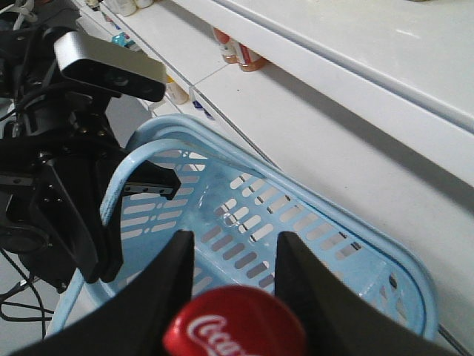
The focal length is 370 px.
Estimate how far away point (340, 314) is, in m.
0.072
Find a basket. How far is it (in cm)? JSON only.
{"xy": [234, 199], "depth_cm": 43.8}
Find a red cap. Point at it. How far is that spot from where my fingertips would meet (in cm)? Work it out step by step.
Where the fingertips would meet: at (236, 258), depth ≈ 12.0 cm
Red cap: at (232, 320), depth ≈ 7.1 cm
Forward = object depth − fingertip depth = 7.1 − 12.0 = -4.9 cm
Right of the fingertips ≈ -0.1 cm
Down from the fingertips ≈ 0.0 cm
Straight-line distance = √(forward² + right² + down²) = √((-4.9)² + (-0.1)² + 0.0²) = 4.9 cm
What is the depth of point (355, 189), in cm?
56.0
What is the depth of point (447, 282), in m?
0.435
